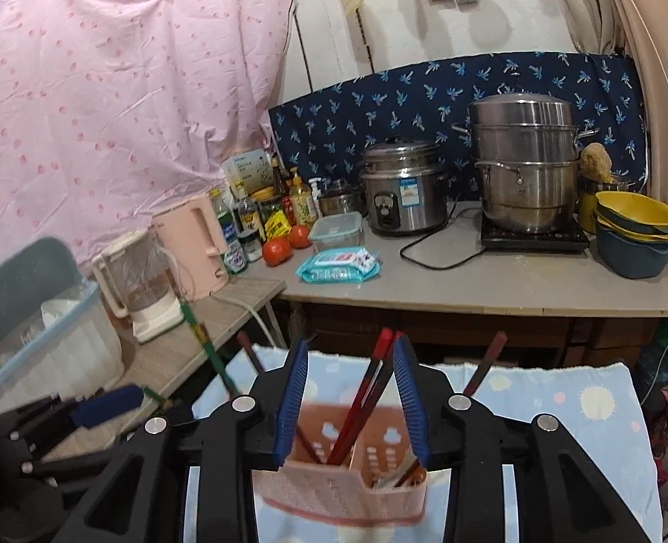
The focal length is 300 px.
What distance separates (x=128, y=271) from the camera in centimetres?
56.3

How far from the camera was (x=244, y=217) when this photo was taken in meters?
0.989

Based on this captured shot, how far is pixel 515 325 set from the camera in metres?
0.578

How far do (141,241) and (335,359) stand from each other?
501 millimetres

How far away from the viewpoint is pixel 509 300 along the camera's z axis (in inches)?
19.05

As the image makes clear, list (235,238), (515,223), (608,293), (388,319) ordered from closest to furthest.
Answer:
(608,293)
(515,223)
(388,319)
(235,238)

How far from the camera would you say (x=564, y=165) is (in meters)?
0.488

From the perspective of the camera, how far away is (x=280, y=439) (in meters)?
0.070

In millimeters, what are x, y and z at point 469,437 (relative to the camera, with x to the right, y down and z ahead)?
(33, 41, 61)

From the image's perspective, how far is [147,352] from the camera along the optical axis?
53.6cm

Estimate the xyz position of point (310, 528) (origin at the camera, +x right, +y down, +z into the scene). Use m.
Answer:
(-0.030, 0.277, 0.236)

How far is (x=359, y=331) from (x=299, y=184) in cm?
57.4

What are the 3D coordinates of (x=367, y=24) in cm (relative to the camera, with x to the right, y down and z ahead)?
(11.4, -97.1, 87.9)

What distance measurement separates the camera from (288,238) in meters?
0.929

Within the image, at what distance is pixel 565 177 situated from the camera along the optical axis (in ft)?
1.658

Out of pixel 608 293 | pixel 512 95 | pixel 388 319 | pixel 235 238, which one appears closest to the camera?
pixel 608 293

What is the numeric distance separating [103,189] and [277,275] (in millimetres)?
560

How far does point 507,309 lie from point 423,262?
0.821ft

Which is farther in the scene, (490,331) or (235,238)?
(235,238)

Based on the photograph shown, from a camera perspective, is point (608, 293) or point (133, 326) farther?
point (133, 326)

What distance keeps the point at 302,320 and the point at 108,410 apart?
748 millimetres

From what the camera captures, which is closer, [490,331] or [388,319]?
[490,331]

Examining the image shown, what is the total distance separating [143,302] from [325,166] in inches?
34.83
